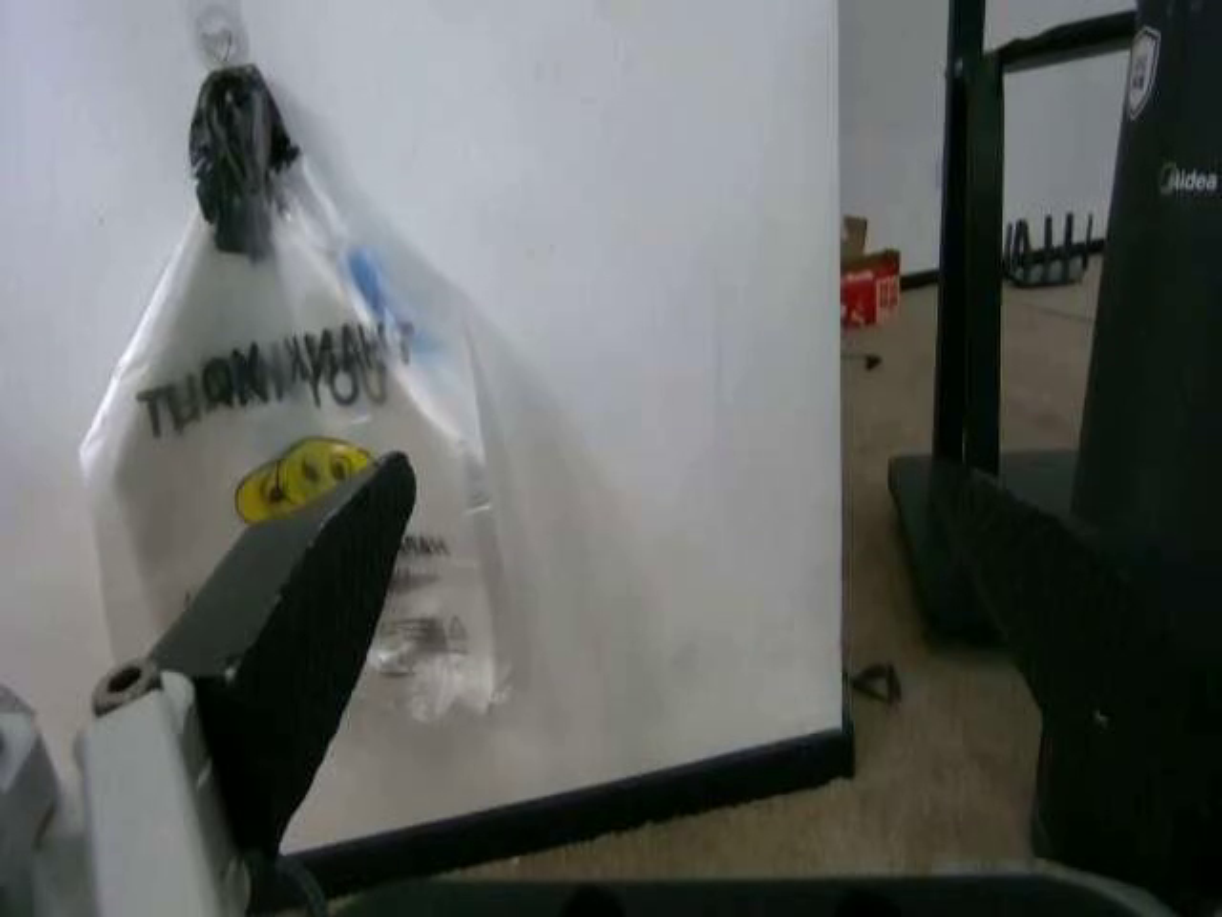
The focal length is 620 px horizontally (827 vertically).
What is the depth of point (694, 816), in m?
0.699
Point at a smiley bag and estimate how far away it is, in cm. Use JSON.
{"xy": [287, 362], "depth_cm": 52.9}
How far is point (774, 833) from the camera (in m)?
0.670
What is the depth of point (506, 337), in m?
0.560
